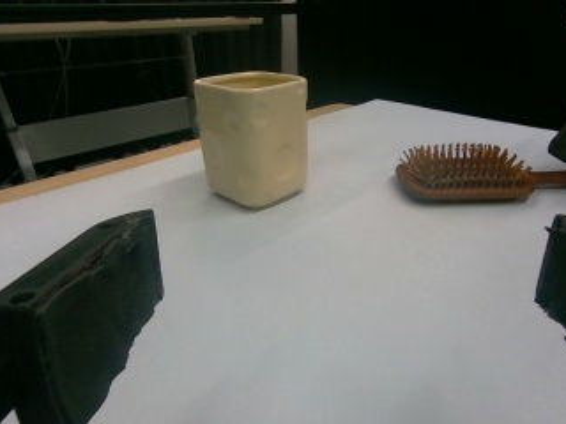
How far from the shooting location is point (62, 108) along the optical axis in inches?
69.28

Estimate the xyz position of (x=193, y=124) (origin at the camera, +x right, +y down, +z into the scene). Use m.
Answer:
(-0.424, -0.420, 1.881)

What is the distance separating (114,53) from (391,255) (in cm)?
186.8

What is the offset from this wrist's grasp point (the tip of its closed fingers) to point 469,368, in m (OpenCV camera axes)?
(0.080, 0.076, 0.083)

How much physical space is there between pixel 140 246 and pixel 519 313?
9.22 inches

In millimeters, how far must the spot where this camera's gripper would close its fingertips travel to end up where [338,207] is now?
251

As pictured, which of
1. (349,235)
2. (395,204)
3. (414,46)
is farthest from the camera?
(414,46)

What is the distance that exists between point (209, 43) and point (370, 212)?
6.679 ft

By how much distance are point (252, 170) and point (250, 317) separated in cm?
14.1

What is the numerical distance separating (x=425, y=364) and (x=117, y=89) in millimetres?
1970

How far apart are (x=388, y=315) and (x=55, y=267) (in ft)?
0.660

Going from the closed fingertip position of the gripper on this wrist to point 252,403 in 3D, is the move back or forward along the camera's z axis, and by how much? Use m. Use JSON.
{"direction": "forward", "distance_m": 0.074}

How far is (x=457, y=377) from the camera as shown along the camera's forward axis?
0.191m

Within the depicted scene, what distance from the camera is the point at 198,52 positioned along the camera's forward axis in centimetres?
209.5

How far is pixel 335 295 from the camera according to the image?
0.823 feet

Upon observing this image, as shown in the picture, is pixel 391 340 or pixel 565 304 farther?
pixel 391 340

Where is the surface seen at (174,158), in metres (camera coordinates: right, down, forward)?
(-0.136, -0.068, 0.496)

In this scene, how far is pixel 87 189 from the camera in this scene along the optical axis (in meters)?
0.416

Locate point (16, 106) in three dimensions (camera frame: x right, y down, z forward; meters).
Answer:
(-1.091, -0.434, 1.661)

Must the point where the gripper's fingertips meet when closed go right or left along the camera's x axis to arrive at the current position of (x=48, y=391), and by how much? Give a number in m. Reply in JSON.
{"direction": "left", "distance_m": 0.055}

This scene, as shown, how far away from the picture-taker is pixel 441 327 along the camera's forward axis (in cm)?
22.1

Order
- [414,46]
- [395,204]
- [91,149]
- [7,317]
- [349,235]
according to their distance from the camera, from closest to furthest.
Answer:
[7,317] → [349,235] → [395,204] → [414,46] → [91,149]

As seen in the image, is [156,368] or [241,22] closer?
[156,368]

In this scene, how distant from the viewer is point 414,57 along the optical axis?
108.5 cm

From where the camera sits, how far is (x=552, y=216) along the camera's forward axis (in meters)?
0.332

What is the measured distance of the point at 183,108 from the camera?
1855mm
